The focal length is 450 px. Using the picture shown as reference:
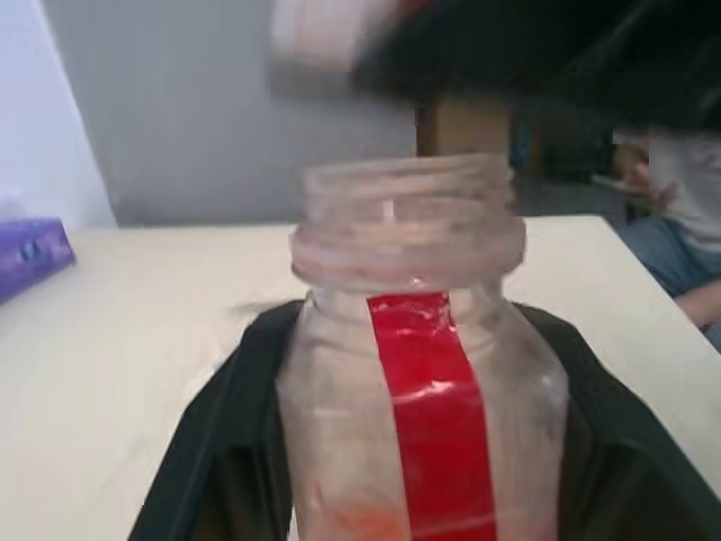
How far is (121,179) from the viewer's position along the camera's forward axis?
0.787 m

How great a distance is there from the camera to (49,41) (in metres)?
0.689

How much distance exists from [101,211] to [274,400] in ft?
2.859

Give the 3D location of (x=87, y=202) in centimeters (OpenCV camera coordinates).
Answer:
(-47.9, -12.0, 76.6)

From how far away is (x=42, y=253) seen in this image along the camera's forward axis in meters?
0.561

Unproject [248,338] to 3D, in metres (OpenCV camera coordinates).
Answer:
(-0.020, 0.011, 0.076)

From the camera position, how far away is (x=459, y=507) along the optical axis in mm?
62

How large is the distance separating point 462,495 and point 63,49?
883 mm

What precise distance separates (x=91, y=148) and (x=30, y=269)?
1.020ft

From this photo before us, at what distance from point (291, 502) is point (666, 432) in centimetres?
5.6

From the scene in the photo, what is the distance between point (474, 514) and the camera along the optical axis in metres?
0.063

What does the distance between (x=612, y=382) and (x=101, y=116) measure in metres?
0.865

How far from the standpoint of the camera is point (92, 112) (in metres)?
0.734

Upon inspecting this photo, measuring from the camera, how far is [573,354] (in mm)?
72

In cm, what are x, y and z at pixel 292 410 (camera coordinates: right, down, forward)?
(-1.1, 2.1, 6.7)

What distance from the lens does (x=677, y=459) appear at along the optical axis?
6.0 cm

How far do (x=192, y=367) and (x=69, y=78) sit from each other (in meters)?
0.626

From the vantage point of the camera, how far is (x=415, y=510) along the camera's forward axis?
6.4 centimetres
